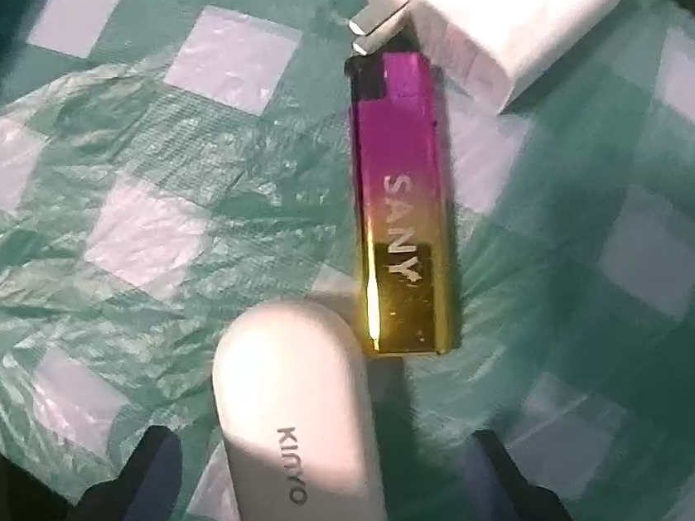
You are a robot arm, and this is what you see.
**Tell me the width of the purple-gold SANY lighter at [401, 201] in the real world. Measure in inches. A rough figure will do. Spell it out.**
one inch

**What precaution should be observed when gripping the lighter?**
Grip gently and avoid heat.

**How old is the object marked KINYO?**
Its age cannot be determined from the photo.

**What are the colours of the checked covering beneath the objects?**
Green and white.

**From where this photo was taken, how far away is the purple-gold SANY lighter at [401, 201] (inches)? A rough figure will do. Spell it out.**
five inches

